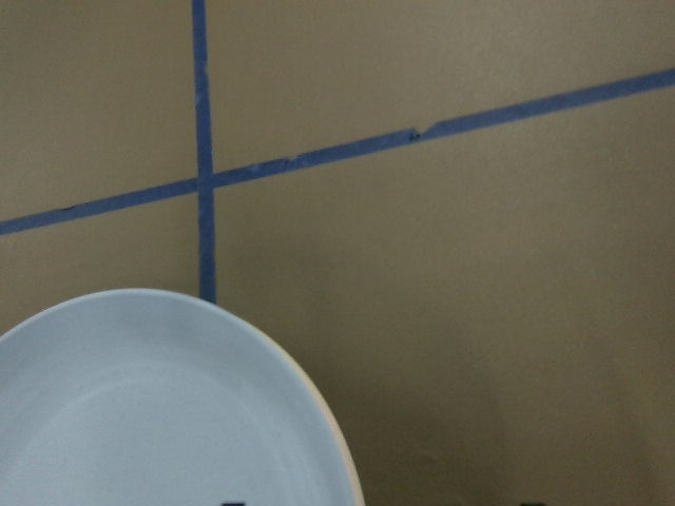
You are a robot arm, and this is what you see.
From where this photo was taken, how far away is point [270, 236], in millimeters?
around 271 mm
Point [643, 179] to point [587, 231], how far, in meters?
around 0.04 m
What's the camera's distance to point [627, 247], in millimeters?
around 231 mm
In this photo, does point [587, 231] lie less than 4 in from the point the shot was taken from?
no
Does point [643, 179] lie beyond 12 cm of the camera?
yes
